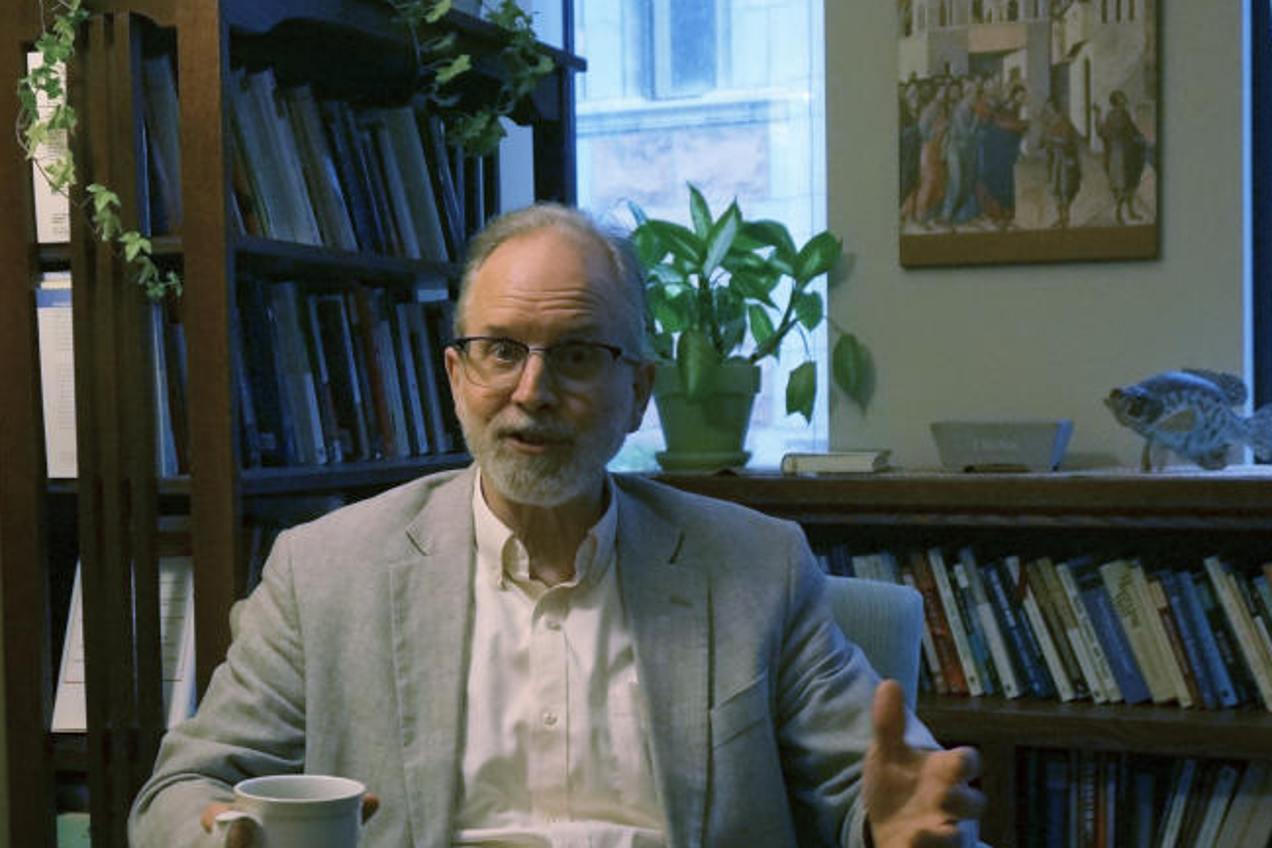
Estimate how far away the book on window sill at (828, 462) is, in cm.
280.3
